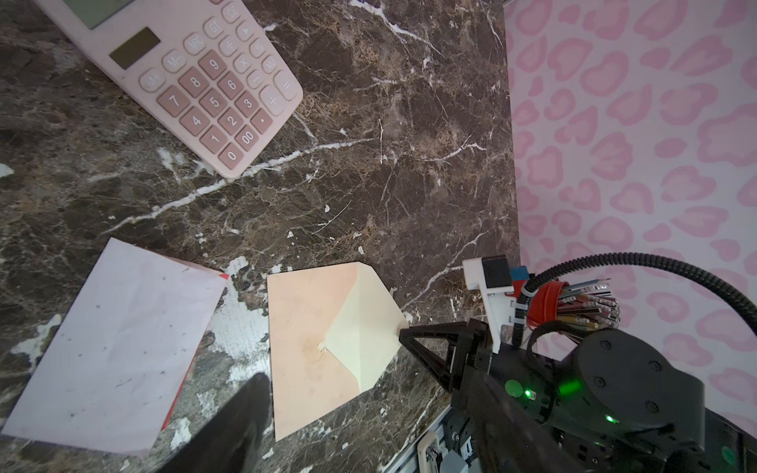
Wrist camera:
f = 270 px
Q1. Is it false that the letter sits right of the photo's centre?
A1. yes

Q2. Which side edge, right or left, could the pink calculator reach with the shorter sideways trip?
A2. left

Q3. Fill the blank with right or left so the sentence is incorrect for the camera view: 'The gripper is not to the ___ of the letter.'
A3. right

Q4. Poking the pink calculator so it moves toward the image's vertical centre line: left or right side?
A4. left

